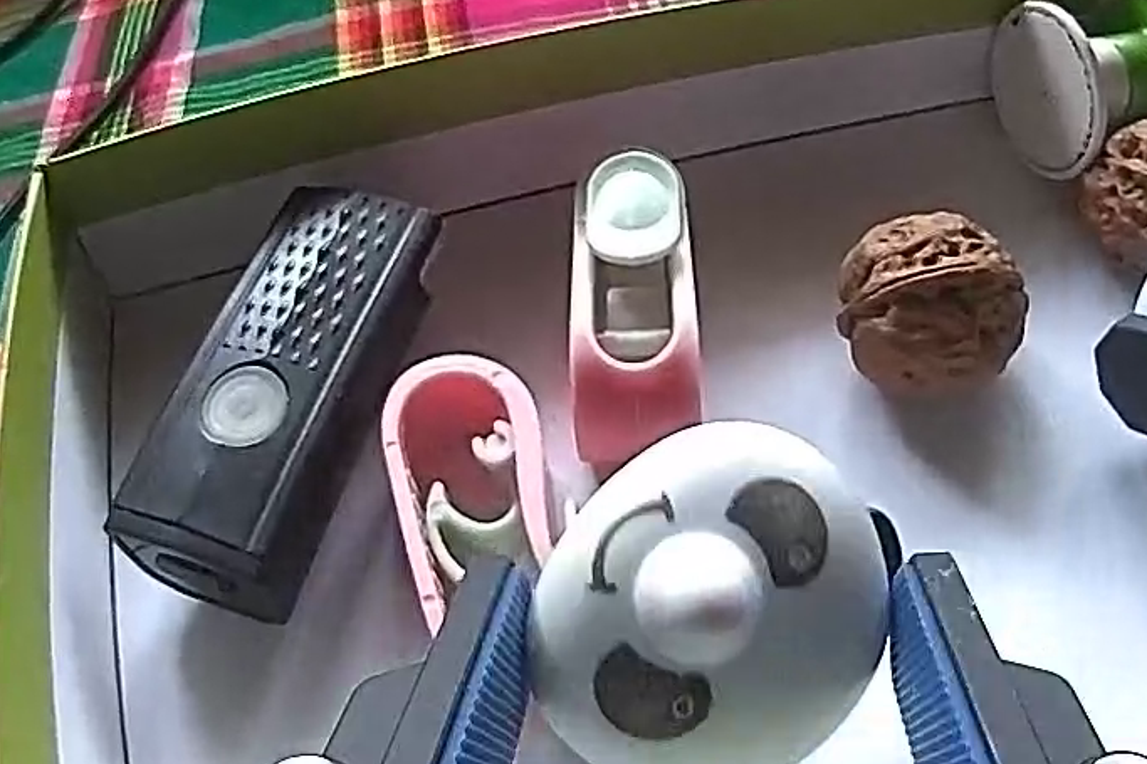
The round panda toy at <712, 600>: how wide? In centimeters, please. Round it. approximately 4 centimeters
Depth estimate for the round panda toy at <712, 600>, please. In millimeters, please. approximately 108 millimeters
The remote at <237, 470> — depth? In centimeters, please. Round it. approximately 12 centimeters
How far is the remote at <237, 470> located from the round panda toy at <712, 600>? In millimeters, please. approximately 64 millimeters
